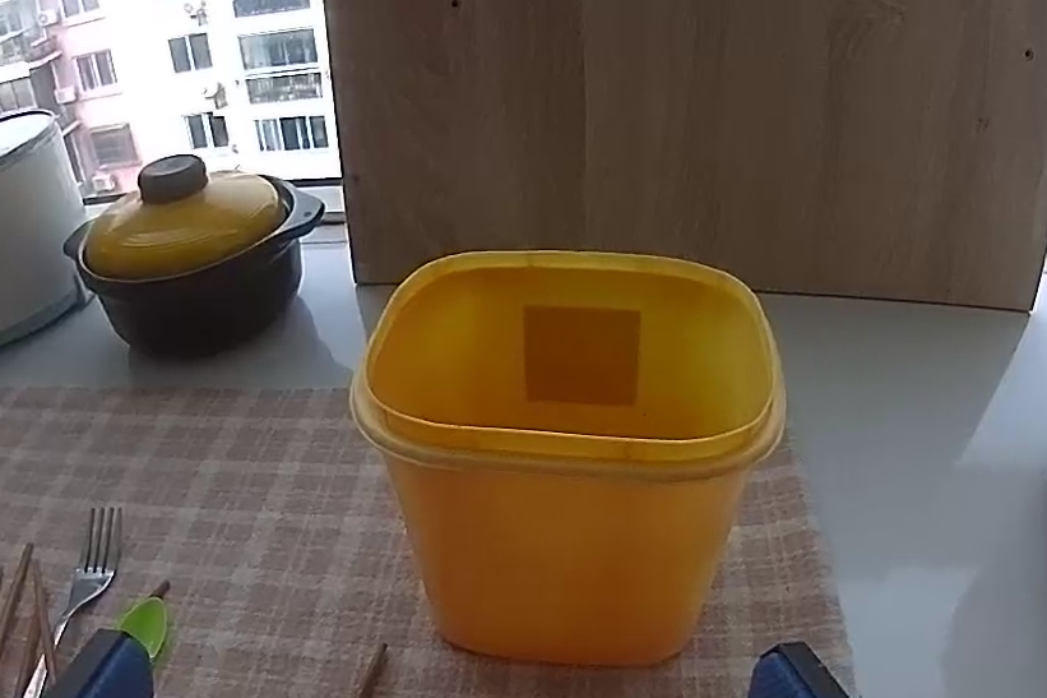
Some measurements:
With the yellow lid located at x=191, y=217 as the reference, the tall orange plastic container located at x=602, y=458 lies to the right in the picture.
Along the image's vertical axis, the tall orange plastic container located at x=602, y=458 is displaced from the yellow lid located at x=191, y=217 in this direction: down.
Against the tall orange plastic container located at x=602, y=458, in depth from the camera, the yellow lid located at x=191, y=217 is farther.
